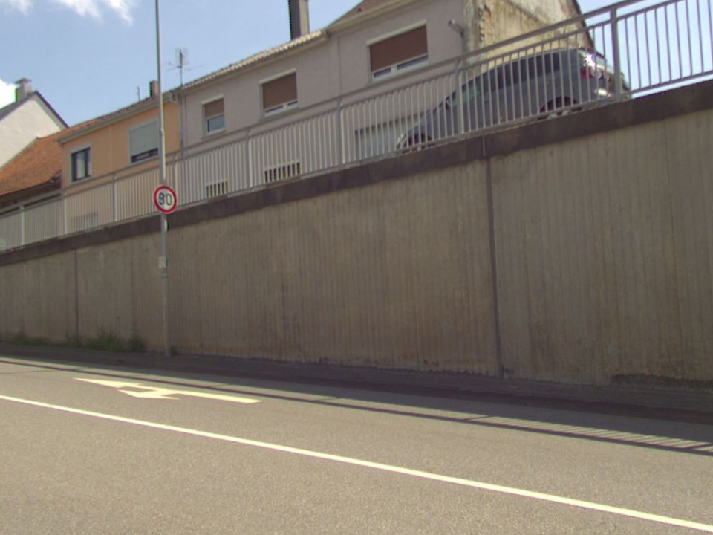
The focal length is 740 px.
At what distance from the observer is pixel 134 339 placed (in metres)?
16.7

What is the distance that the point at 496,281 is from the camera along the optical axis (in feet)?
34.9

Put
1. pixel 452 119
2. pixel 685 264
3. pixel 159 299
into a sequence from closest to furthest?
1. pixel 685 264
2. pixel 452 119
3. pixel 159 299

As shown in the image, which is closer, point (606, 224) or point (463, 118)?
point (606, 224)

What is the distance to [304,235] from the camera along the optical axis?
520 inches

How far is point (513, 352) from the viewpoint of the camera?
34.2 feet

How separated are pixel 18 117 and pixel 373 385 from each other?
40672mm

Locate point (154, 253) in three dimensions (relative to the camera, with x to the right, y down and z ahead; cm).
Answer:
(-442, -28, 1627)

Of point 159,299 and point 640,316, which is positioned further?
point 159,299

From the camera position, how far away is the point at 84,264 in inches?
720

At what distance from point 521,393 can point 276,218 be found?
625cm

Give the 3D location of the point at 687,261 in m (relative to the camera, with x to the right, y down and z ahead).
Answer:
(3.98, -0.06, 8.93)

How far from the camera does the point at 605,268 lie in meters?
9.60

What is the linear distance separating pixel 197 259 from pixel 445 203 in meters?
6.17

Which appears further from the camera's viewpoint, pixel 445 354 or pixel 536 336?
pixel 445 354

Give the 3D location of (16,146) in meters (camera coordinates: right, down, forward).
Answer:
(-20.11, -6.91, 43.88)

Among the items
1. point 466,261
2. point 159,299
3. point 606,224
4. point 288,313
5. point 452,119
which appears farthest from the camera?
point 159,299

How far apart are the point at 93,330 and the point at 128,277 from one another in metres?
1.97

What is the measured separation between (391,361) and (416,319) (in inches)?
33.0

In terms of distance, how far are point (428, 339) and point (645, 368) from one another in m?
3.31

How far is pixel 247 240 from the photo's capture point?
560 inches

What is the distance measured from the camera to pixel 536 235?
10265mm

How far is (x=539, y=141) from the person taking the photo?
10.2m
